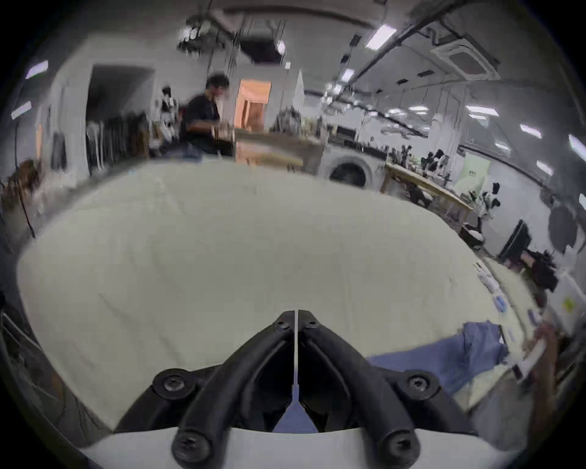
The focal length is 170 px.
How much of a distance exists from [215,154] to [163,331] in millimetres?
1495

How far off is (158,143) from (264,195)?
11.861 ft

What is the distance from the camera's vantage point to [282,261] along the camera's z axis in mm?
361

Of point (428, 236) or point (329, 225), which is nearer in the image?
point (329, 225)

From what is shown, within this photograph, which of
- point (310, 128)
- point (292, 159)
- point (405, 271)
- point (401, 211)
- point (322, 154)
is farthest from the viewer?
point (310, 128)

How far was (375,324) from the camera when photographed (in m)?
0.280

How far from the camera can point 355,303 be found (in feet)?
1.022

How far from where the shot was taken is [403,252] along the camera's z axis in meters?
0.500

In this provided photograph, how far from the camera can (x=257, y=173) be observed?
2.723ft

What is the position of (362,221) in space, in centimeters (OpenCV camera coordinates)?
(26.2, -5.1, 62.1)

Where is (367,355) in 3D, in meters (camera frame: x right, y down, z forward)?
(0.125, 0.202, 0.227)

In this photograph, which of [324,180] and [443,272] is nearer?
[443,272]

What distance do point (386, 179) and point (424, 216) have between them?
698 millimetres

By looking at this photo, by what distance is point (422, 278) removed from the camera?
0.413m

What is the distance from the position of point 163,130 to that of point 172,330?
3963 millimetres

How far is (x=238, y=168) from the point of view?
2.760ft

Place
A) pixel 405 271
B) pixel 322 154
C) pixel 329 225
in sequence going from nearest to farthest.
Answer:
1. pixel 405 271
2. pixel 329 225
3. pixel 322 154

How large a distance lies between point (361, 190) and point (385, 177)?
764mm

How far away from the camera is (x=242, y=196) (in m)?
0.561

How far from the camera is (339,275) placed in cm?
36.5

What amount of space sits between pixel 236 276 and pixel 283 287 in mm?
89

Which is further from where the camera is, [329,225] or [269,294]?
[329,225]

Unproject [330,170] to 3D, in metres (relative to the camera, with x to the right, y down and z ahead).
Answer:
(0.335, -0.584, 1.483)
